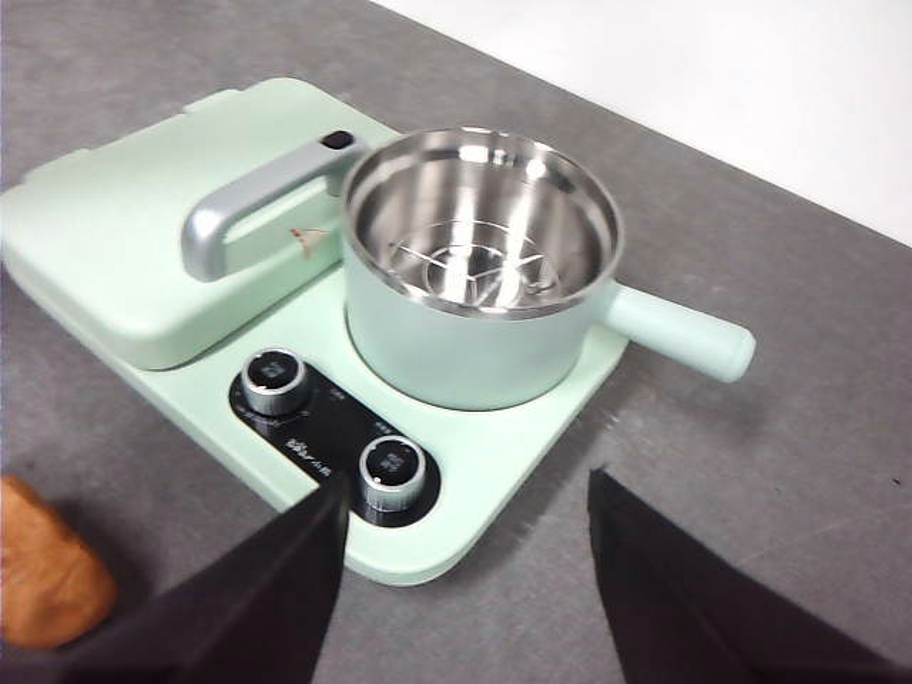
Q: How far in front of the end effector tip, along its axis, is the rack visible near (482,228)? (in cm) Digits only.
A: 30.1
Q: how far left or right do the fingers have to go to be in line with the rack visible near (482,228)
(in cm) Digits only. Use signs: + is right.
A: +0.9
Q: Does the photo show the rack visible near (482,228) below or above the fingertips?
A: above
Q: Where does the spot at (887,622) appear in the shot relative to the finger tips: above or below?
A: below
